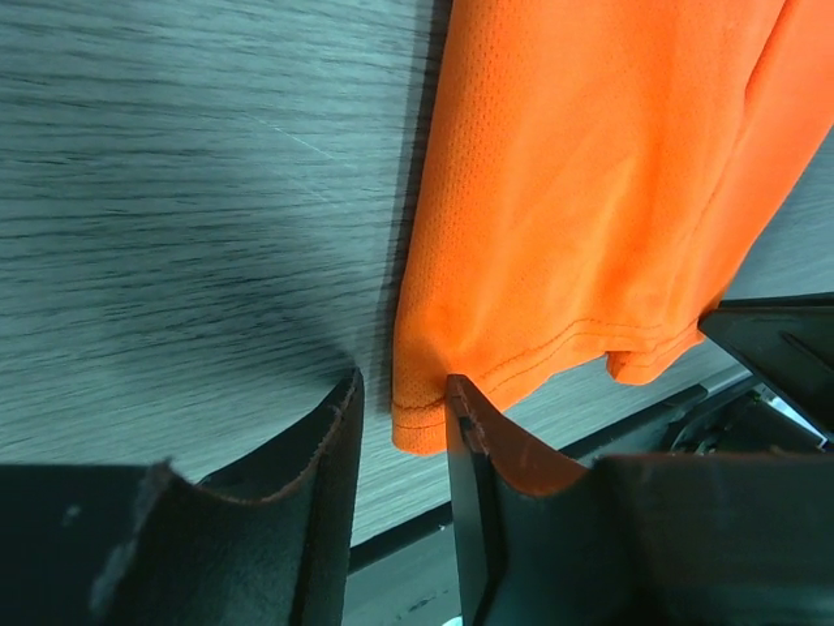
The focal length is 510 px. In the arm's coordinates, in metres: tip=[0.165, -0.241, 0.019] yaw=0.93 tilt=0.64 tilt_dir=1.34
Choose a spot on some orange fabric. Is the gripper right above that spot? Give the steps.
Orange fabric: pixel (618, 144)
Spot straight below the gripper: (404, 375)
Gap right in the picture ≈ 0.078 m
Gap up in the picture ≈ 0.054 m
Picture right, in the arm's axes = (cos(yaw), sin(yaw)) = (cos(0.93), sin(0.93)) = (0.598, 0.802)
Picture up, in the arm's axes = (-sin(yaw), cos(yaw)) = (-0.802, 0.598)
Move = gap right × picture right + gap up × picture up = 0.078 × (0.598, 0.802) + 0.054 × (-0.802, 0.598) = (0.003, 0.095) m
Target = tip + move = (0.165, -0.241) + (0.003, 0.095) = (0.168, -0.146) m
Distance to move = √(0.003² + 0.095²) = 0.095 m
Lined up (within 0.02 m)? 0.095 ≥ 0.02, so no
